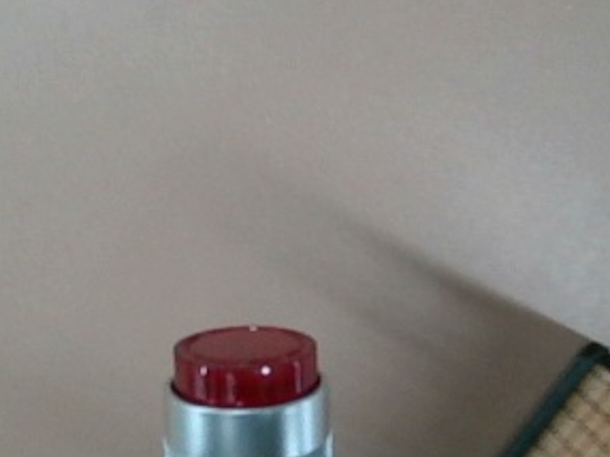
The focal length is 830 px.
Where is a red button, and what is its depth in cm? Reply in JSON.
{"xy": [246, 366], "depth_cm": 12.6}
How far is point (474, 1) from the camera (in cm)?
41.0
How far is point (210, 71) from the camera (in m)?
0.40
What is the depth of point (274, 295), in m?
0.44
